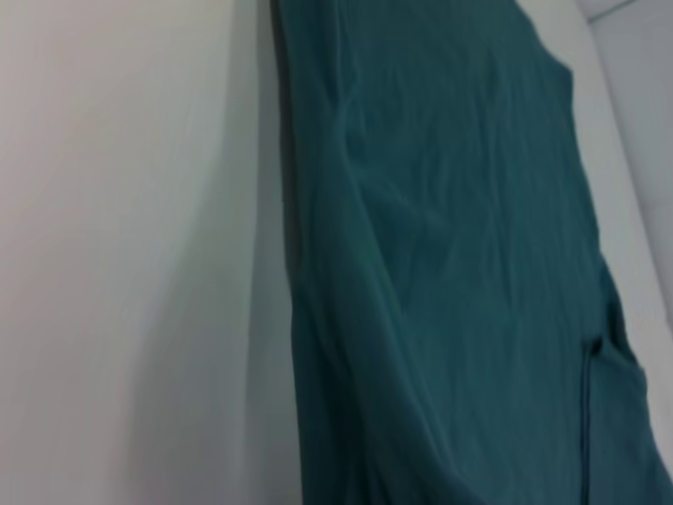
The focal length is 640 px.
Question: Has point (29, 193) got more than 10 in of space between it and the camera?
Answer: No.

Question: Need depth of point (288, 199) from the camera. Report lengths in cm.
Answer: 26.6 cm.

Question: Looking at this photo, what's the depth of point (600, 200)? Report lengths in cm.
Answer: 76.8 cm.

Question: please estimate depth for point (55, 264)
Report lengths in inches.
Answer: 6.8 in.

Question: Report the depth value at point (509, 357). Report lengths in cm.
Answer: 39.3 cm.

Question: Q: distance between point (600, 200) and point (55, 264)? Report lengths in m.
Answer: 0.718 m.

